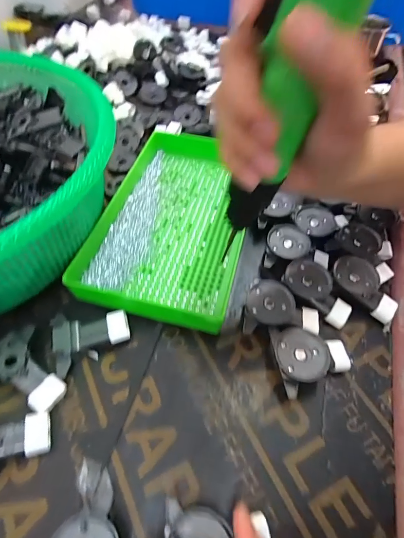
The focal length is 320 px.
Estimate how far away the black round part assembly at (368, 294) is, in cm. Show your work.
Opposite edges: (334, 262), (397, 309)
Physical size ≈ 7.4 cm
Size in the image = √((397 − 334)² + (309 − 262)²) = 79 px
Distance = focal length × physical size / size in the image = 320 × 7.4 / 79 = 30.0 cm
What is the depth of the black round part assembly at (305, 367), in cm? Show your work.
Opposite edges: (270, 328), (294, 399)
Physical size ≈ 6.3 cm
Size in the image = √((294 − 270)² + (399 − 328)²) = 75 px
Distance = focal length × physical size / size in the image = 320 × 6.3 / 75 = 26.9 cm
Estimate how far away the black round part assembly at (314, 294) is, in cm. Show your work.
Opposite edges: (288, 264), (350, 315)
Physical size ≈ 7.5 cm
Size in the image = √((350 − 288)² + (315 − 264)²) = 80 px
Distance = focal length × physical size / size in the image = 320 × 7.5 / 80 = 30.0 cm
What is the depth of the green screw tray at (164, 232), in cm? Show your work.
Opposite edges: (184, 133), (138, 316)
Physical size ≈ 21.0 cm
Size in the image = √((184 − 138)² + (316 − 133)²) = 189 px
Distance = focal length × physical size / size in the image = 320 × 21.0 / 189 = 35.6 cm
